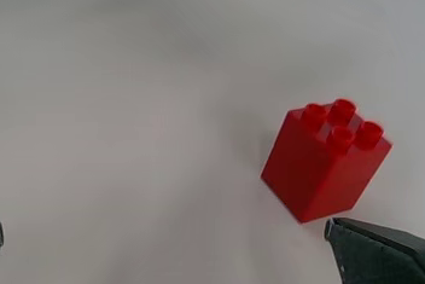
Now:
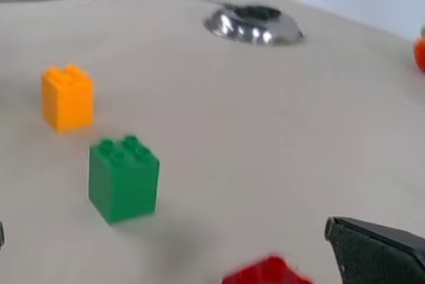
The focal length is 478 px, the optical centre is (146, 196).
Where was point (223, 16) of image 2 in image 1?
out of view
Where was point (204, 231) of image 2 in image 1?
[271, 91]
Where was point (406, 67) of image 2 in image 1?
out of view
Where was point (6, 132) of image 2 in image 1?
out of view
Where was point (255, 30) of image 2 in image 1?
out of view
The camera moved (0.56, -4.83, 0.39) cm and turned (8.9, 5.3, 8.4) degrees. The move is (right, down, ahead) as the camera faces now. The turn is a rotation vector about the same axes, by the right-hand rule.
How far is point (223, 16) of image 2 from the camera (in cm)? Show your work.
Same point in image 1: out of view, so can't triangulate
Depth ≈ 67.3 cm
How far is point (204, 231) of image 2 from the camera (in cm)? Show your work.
Same point in image 1: (271, 91)
Lens distortion: small
Without the rotation = (271, 91) rotated by (-8.9, -5.3, -8.4) degrees = (212, 155)
Disparity in y = 155 - 231 = -76 px
Pixels from centre = 155 - 196 = -41 px
Depth = (focal length * move down - pixels from centre * move ahead) / disparity = (478 * (-4.83) - (-41) * 0.39) / (-76) = (-2308.74 - (-15.99)) / (-76) = -2292.75 / (-76) = 30.2 cm
